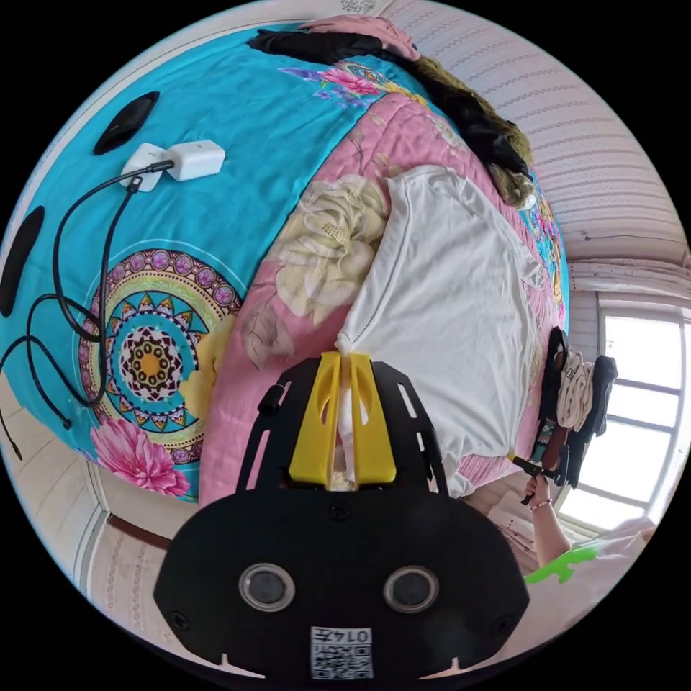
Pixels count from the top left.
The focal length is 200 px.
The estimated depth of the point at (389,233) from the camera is 208 mm.
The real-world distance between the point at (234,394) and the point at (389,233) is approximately 230 mm.
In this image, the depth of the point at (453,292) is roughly 262 mm.
